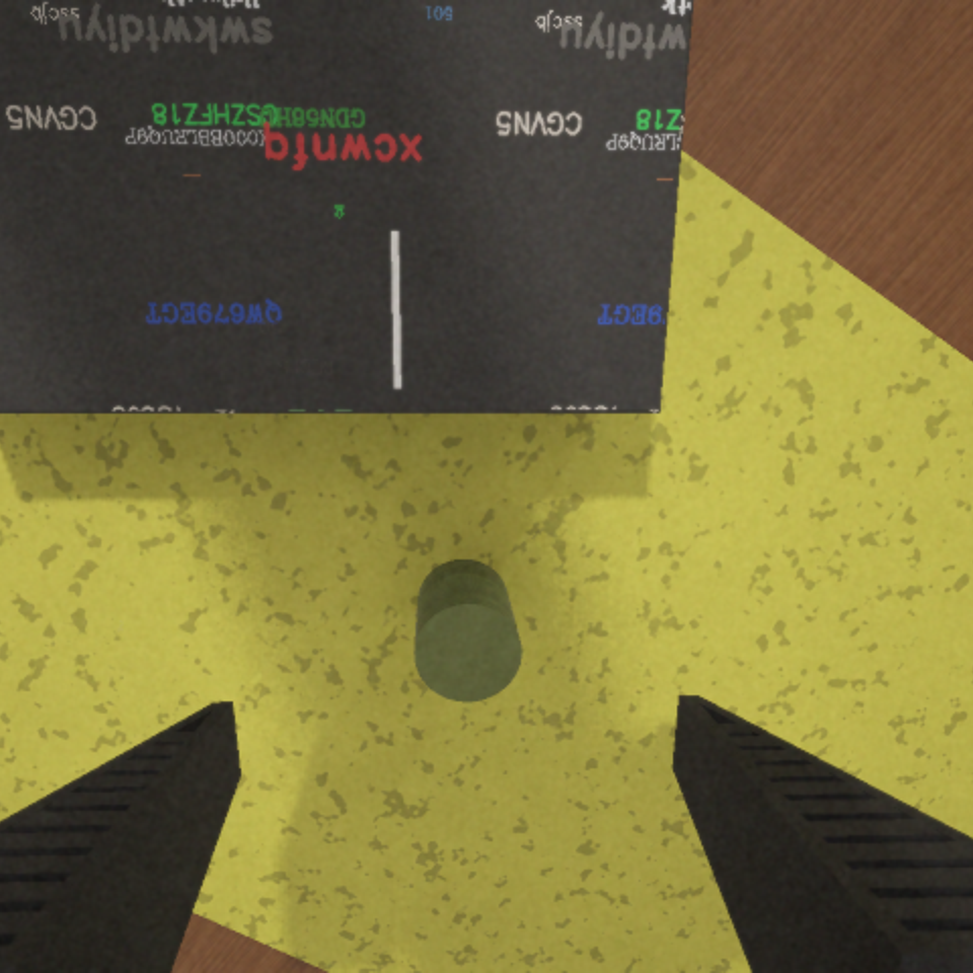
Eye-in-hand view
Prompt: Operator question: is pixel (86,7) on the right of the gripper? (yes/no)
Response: No

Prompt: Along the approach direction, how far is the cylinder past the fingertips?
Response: 1.9 centimeters

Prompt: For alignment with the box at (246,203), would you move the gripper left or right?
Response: Left

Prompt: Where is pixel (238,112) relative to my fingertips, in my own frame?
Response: Left 3.8 centimeters, up 11.8 centimeters, forward 1.1 centimeters

